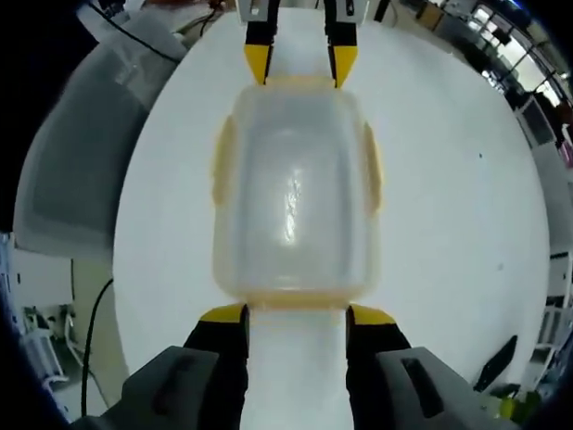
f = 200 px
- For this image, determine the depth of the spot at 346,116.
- 0.217 m.
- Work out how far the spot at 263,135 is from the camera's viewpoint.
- 0.210 m.
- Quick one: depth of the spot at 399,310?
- 0.167 m.
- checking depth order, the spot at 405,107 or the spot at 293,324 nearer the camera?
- The spot at 293,324.
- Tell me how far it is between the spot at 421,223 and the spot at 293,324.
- 0.178 m.
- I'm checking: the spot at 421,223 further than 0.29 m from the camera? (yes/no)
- No.
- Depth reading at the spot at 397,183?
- 0.197 m.
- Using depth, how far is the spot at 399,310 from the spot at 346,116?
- 0.237 m.
